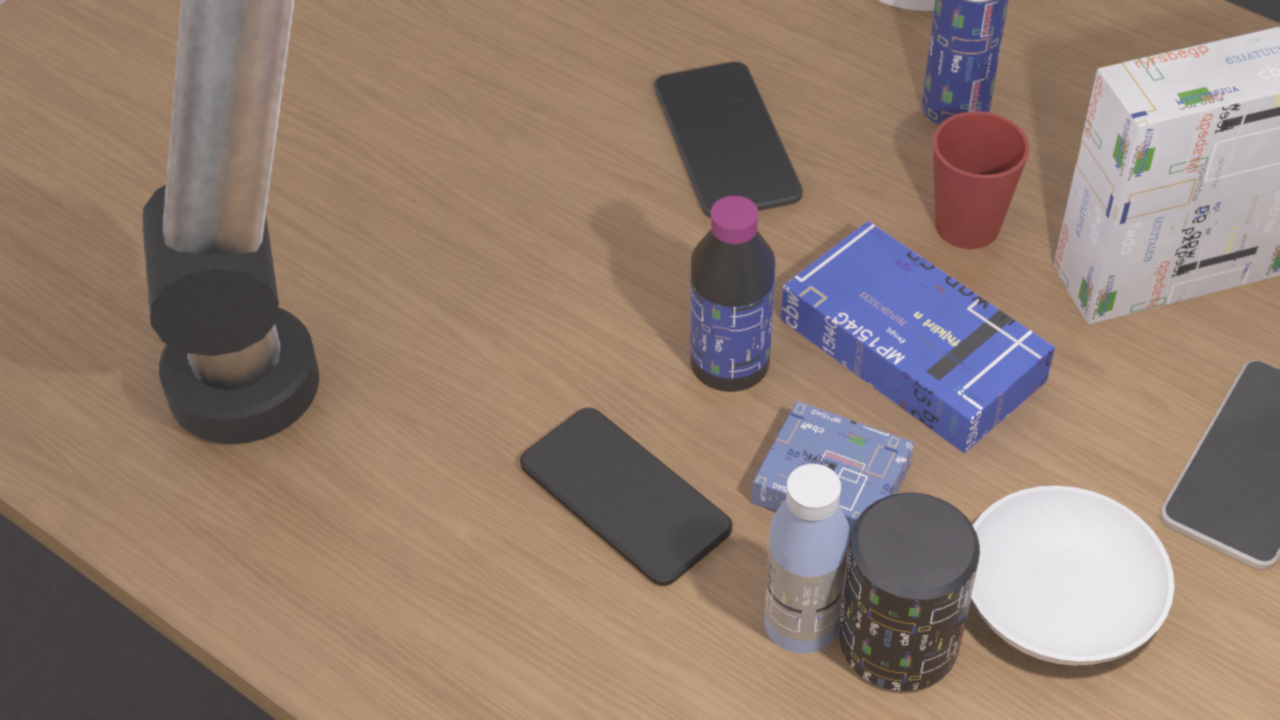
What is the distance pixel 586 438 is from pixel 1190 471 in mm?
398

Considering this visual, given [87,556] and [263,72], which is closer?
[263,72]

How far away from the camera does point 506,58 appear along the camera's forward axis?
150.5cm

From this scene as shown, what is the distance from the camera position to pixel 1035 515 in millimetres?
1188

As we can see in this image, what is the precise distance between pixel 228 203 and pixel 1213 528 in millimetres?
650

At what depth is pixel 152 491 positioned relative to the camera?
4.045ft

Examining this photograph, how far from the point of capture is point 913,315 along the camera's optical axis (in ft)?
4.17

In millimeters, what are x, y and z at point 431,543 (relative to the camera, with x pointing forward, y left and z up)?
(1202, 135, -119)

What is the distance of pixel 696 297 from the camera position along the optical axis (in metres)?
1.23

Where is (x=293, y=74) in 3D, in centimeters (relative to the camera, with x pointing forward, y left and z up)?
(149.7, 27.9, 23.0)

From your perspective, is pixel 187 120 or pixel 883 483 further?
pixel 883 483

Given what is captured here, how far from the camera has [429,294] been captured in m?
1.34

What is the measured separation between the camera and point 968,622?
1157 mm

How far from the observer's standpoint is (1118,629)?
114.4cm

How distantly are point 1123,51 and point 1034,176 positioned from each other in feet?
0.55

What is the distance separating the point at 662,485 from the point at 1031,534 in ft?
0.78

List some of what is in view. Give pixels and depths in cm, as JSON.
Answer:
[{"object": "bottle", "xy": [807, 562], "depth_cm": 106.9}, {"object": "phone", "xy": [1235, 474], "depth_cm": 121.7}]

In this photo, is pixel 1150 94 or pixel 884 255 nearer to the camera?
pixel 1150 94
